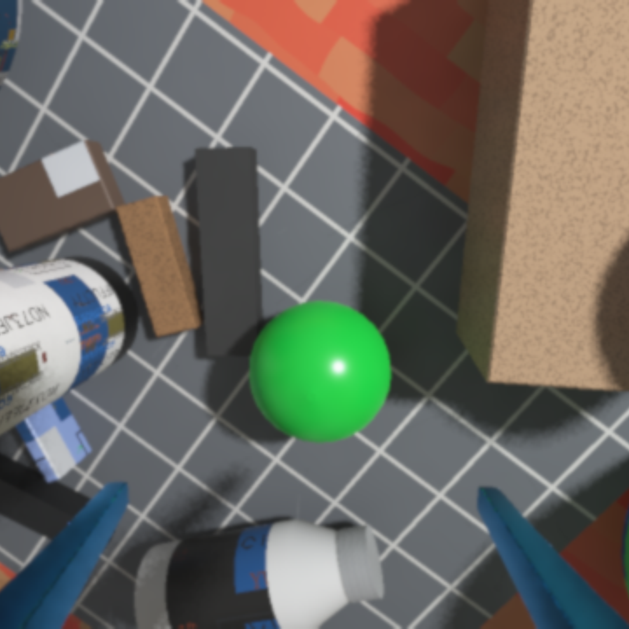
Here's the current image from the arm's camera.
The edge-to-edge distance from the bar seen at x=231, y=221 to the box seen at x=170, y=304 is 0.4 cm.
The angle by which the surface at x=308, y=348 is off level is 35°.
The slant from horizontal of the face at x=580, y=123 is 0°.
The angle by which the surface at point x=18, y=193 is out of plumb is 90°.
